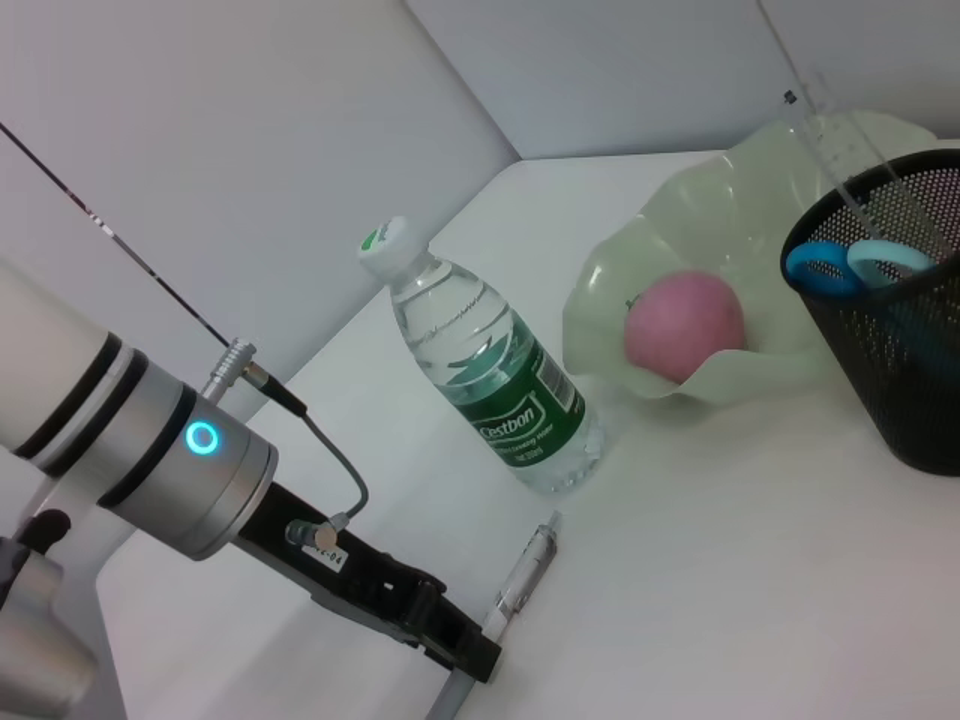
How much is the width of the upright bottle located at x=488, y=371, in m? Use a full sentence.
The upright bottle located at x=488, y=371 measures 0.060 m across.

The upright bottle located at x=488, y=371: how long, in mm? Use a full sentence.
From one end to the other, the upright bottle located at x=488, y=371 is roughly 180 mm.

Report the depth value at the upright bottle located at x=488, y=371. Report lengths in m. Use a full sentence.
Relative to the camera, the upright bottle located at x=488, y=371 sits at a depth of 0.472 m.

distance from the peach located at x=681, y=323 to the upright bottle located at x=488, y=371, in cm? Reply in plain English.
Straight-line distance, the peach located at x=681, y=323 to the upright bottle located at x=488, y=371: 10.4 cm.

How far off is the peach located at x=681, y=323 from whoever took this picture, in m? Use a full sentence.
From where the picture was taken, the peach located at x=681, y=323 is about 0.476 m away.

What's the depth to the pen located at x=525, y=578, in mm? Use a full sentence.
Along the camera's viewing axis, the pen located at x=525, y=578 is 471 mm out.

